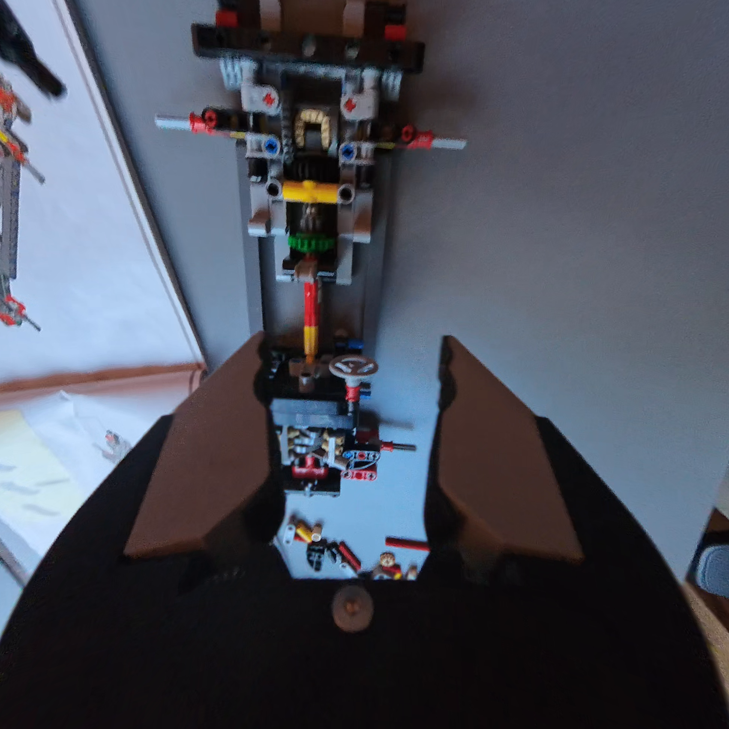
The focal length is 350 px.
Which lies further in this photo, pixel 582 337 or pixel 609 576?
pixel 582 337

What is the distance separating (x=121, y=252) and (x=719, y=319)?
330 mm

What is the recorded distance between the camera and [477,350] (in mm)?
209

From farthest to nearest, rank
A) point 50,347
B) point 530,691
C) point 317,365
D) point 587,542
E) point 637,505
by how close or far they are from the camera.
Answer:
point 637,505, point 50,347, point 317,365, point 587,542, point 530,691

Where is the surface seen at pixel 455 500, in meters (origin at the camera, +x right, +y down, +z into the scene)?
(0.018, 0.027, 0.069)

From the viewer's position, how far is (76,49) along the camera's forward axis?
151 millimetres

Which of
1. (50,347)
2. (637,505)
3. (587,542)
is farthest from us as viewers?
(637,505)

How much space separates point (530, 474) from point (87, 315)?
0.245m

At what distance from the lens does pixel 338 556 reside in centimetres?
28.4

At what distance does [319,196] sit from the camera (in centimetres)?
15.2

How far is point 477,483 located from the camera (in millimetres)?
73

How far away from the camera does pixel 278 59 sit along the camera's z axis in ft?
0.426

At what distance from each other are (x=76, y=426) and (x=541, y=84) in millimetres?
319

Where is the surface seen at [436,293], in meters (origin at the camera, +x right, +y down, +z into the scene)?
(0.040, -0.039, 0.195)

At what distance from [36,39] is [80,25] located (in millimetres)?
21

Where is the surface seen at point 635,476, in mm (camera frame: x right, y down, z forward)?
(187, 78, 242)

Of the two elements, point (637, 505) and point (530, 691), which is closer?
point (530, 691)

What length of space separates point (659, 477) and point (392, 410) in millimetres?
191

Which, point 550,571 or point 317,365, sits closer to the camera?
point 550,571

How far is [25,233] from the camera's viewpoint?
184 mm

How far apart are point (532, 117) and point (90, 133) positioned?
209mm

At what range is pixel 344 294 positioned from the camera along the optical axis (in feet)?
0.642

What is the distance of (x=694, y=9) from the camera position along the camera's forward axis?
143mm
